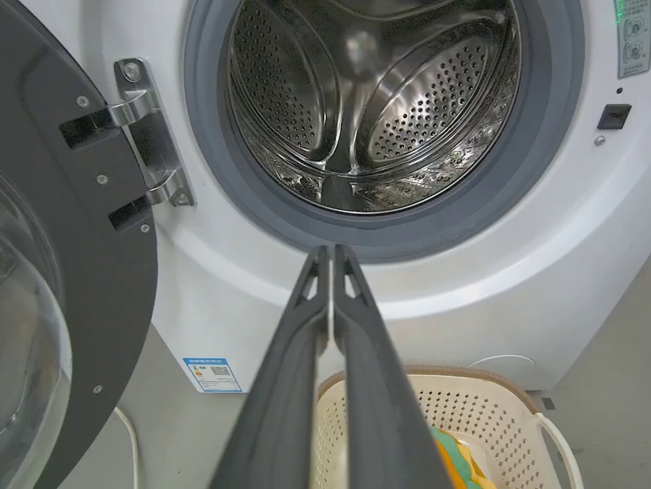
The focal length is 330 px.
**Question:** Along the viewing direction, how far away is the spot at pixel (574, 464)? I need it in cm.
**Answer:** 33.3 centimetres

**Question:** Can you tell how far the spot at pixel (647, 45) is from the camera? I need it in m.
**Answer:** 0.233 metres

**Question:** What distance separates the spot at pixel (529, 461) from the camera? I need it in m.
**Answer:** 0.406 metres

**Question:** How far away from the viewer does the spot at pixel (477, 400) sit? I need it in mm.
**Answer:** 466 millimetres

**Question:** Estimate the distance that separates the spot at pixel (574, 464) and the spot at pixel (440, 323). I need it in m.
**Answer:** 0.197 metres

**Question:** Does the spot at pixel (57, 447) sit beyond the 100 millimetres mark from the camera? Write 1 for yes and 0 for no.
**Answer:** 1

